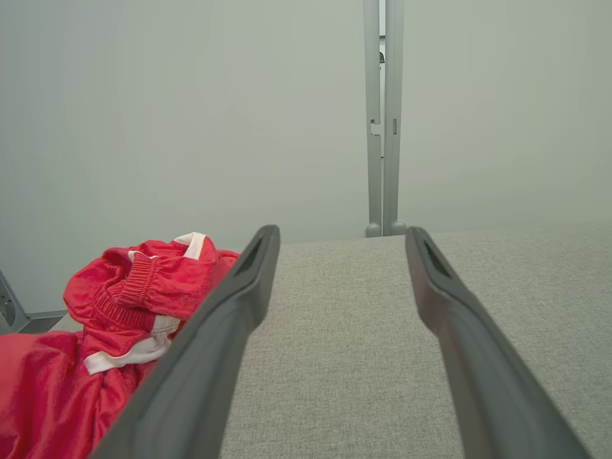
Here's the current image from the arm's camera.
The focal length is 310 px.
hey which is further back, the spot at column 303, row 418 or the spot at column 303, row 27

The spot at column 303, row 27

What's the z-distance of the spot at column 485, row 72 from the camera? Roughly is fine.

65cm

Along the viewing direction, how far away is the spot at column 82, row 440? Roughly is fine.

21cm

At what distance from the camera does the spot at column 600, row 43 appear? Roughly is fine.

60cm

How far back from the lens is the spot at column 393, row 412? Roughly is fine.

22cm

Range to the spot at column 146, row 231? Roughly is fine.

82cm

